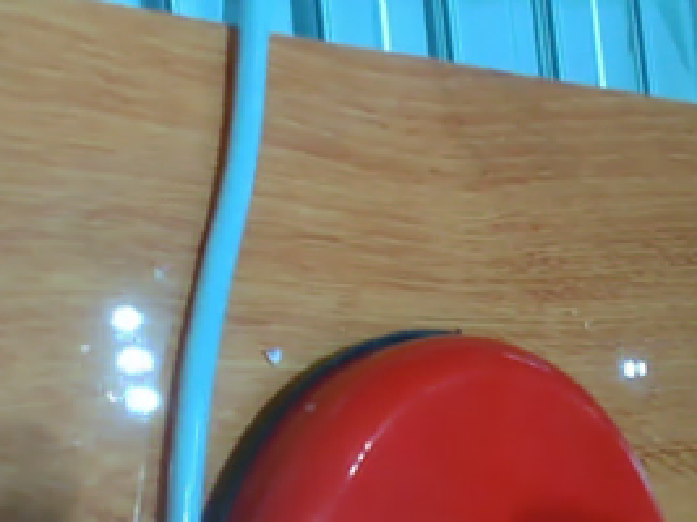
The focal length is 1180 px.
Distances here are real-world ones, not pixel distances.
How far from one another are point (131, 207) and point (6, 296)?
35 mm

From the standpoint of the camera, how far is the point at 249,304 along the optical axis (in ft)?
0.839

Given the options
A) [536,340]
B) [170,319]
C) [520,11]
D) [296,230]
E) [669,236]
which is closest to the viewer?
[170,319]

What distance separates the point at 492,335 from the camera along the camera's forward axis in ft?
1.012

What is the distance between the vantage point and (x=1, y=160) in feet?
0.729

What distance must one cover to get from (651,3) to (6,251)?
0.808 feet

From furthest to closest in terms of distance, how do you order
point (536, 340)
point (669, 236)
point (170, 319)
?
point (669, 236)
point (536, 340)
point (170, 319)

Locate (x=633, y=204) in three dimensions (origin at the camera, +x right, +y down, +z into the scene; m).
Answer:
(0.085, -0.016, 0.361)

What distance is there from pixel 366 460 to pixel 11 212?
3.37 inches

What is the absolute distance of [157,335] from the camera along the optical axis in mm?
239

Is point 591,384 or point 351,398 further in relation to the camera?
point 591,384

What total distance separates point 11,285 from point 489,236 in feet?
0.457

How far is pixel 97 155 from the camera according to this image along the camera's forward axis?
0.237m

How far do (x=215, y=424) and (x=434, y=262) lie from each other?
8.1cm

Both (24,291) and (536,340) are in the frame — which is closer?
(24,291)

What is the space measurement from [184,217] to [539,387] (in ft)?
0.306

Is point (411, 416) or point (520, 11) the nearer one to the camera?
point (411, 416)

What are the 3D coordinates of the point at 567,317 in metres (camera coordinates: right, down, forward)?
(0.061, 0.016, 0.331)

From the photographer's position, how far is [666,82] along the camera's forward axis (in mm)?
388

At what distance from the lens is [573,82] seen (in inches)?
13.98

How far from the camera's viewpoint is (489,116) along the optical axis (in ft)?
1.060

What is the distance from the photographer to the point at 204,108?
0.258m

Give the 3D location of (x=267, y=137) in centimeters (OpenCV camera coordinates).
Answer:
(-1.8, -2.8, 26.8)
